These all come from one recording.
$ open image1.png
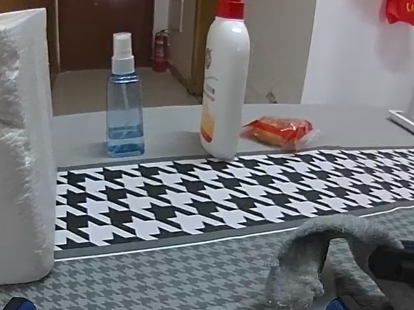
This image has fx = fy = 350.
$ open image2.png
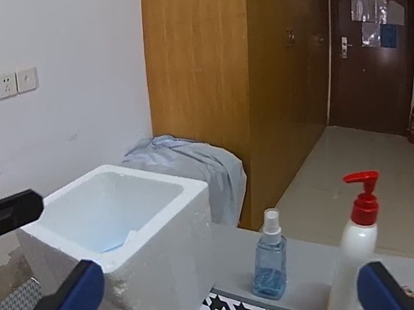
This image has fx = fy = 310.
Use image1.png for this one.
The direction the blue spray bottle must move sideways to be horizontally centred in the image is right.
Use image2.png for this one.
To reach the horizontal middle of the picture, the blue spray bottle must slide left.
